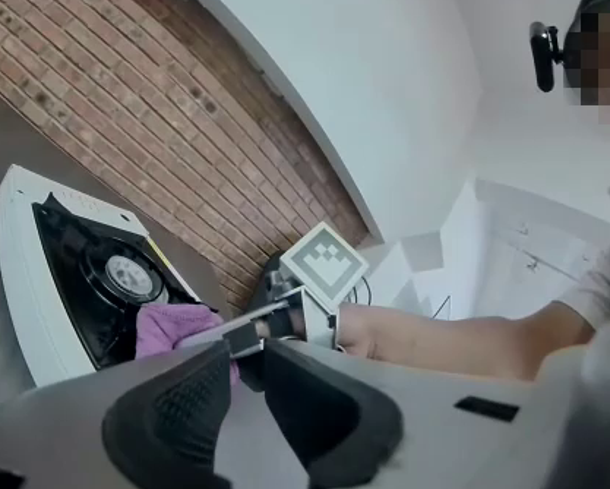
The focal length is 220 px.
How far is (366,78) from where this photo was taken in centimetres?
78.6

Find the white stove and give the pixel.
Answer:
(25, 296)

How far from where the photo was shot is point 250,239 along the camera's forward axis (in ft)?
3.081

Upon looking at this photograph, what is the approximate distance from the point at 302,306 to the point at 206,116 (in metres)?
0.748

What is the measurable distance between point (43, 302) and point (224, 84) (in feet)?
2.683

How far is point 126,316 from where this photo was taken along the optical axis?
6.59 inches

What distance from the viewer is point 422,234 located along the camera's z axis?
1.196 metres

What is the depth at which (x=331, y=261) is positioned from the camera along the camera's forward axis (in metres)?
0.207

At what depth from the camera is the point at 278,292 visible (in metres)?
0.216

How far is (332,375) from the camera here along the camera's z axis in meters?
0.077

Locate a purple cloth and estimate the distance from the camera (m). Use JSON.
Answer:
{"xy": [166, 328], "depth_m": 0.161}

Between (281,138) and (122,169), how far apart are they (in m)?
0.612

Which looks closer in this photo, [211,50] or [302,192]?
[211,50]

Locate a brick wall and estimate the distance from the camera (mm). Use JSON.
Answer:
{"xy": [111, 71], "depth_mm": 399}

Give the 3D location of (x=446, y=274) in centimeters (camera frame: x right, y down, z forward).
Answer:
(128.1, 27.0, 193.4)

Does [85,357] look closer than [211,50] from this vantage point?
Yes

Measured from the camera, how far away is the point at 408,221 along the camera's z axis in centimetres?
126.1

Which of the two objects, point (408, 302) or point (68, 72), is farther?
point (408, 302)

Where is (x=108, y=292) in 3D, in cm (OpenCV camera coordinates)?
(-18.8, 5.1, 16.0)

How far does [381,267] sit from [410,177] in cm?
49.9
